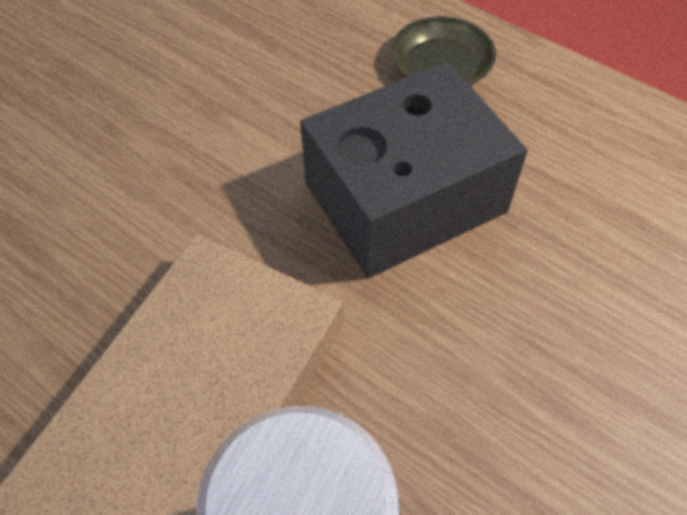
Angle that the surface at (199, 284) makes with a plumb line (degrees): 90
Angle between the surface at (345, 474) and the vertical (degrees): 90
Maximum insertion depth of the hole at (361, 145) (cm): 0.6
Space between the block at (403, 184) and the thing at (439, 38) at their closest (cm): 2.3
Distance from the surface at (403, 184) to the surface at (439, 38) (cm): 19.4
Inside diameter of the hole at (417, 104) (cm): 1.7
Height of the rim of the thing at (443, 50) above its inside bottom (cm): 1.1
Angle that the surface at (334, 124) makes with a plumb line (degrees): 90
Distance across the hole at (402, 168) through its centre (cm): 1.1
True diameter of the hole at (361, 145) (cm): 2.8
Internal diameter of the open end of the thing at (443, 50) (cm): 6.9
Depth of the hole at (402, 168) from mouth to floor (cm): 0.8
